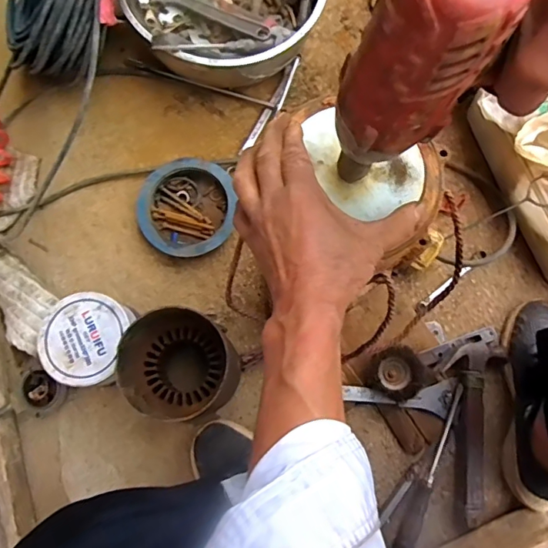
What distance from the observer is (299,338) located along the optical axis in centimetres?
31.5

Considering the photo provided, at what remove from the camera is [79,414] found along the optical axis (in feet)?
2.22

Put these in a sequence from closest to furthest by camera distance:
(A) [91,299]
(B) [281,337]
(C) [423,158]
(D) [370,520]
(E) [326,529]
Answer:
(E) [326,529] < (D) [370,520] < (B) [281,337] < (C) [423,158] < (A) [91,299]

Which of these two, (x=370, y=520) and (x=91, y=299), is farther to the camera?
(x=91, y=299)

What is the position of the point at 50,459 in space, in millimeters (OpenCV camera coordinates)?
(-309, 257, 668)

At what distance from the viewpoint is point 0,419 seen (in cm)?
66.4

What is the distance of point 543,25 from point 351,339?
20.90 inches

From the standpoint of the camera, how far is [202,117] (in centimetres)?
78.3

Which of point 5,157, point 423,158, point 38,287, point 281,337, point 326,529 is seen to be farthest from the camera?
point 5,157

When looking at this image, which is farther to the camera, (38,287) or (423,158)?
(38,287)

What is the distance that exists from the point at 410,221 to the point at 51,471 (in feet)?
1.96

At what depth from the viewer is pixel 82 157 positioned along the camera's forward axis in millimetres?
758

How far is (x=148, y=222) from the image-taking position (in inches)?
28.08

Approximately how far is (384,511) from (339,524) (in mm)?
488

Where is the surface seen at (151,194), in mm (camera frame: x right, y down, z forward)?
(-183, -119, 722)

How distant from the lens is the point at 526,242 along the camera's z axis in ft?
2.37

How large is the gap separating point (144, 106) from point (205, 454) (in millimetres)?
543

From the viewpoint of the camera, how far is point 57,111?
0.81 meters

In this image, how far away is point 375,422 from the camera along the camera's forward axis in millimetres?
680

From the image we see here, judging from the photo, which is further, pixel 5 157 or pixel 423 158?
pixel 5 157

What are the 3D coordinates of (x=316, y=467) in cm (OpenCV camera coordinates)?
(2.3, 10.4, 25.9)

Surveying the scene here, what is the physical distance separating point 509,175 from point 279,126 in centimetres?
47.6

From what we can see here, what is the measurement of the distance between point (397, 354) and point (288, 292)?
36.5cm
